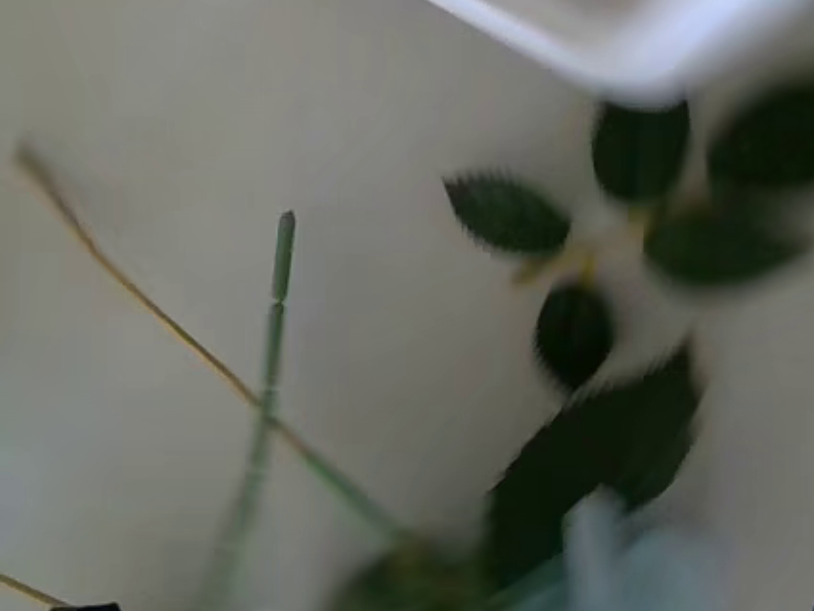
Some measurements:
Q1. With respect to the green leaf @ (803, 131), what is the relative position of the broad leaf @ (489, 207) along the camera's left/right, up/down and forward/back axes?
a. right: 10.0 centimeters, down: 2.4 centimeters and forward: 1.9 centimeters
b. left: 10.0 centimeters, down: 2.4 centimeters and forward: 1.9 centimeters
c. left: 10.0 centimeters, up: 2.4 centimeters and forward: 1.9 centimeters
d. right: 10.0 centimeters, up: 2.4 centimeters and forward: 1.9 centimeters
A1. b.

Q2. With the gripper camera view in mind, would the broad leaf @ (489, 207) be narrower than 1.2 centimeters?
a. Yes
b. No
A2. b.

